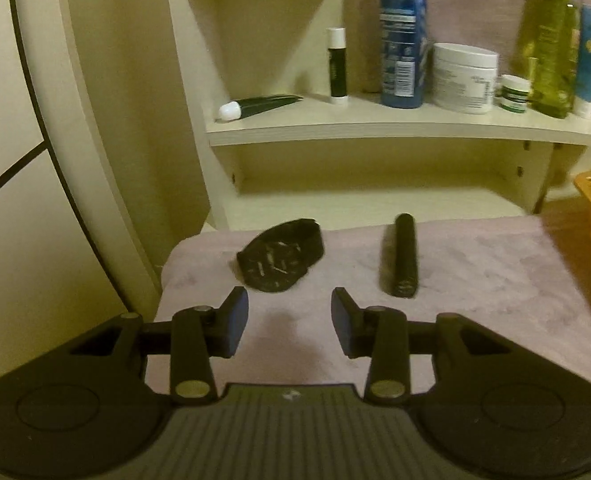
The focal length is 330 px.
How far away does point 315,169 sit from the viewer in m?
0.372

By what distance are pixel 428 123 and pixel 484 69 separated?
77 millimetres

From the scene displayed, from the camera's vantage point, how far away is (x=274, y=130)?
249mm

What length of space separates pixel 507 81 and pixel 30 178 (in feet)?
1.656

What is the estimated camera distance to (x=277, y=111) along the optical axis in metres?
0.275

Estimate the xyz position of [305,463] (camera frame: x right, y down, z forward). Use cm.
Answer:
(0.2, 3.6, 4.4)

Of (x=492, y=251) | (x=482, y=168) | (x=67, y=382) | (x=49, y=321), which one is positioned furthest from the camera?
(x=482, y=168)

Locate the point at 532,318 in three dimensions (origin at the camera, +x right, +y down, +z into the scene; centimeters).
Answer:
(17.4, 6.1, 19.4)

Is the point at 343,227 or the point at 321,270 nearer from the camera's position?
the point at 321,270

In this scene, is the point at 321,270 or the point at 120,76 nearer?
the point at 321,270

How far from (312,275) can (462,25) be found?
0.904 feet

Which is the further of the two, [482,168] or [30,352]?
[482,168]

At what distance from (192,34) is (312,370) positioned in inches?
9.73

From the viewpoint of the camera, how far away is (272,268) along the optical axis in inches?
9.28

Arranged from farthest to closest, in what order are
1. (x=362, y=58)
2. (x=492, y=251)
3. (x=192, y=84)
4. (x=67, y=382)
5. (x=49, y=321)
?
1. (x=49, y=321)
2. (x=362, y=58)
3. (x=492, y=251)
4. (x=192, y=84)
5. (x=67, y=382)

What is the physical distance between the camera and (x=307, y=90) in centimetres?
31.2

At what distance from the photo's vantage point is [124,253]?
415mm

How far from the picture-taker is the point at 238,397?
61mm

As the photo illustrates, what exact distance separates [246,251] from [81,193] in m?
0.263

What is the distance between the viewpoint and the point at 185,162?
0.387m

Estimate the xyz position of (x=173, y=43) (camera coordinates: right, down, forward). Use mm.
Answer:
(-128, -204, 288)

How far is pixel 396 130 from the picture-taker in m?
0.245

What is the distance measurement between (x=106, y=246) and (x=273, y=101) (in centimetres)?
30.1
